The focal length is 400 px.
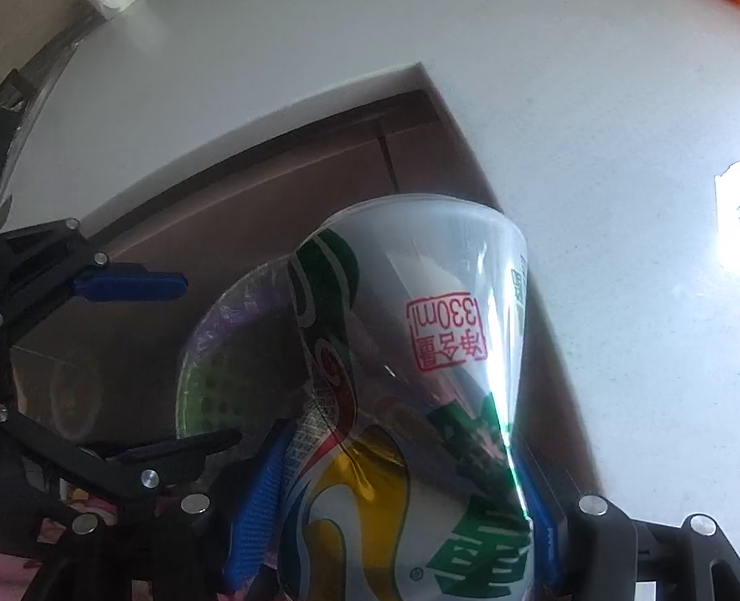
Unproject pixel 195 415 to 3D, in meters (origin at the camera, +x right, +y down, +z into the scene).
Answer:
(-0.158, 0.100, 0.322)

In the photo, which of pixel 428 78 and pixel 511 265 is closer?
pixel 511 265

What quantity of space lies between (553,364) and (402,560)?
83 millimetres

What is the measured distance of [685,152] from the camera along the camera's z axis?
0.132 metres

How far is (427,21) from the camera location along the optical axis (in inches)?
7.67

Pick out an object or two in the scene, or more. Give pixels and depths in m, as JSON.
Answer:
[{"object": "bin", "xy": [219, 367], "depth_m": 0.351}, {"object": "white L-shaped counter", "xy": [588, 128], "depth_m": 0.146}]

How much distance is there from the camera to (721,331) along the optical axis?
105 mm

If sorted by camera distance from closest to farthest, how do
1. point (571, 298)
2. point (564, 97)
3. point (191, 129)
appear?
point (571, 298) < point (564, 97) < point (191, 129)

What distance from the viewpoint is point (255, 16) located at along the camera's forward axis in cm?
24.6

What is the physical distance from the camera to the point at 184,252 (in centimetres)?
29.1

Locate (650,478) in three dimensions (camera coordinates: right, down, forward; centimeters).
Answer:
(9.2, 5.7, 9.7)

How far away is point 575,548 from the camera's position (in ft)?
0.198

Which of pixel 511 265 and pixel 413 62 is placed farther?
pixel 413 62

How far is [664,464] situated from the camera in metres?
0.097

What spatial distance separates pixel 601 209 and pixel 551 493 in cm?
10.9

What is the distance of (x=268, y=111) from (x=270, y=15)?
12.9cm

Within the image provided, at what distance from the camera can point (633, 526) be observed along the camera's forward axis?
0.058 meters

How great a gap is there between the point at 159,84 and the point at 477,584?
340 mm
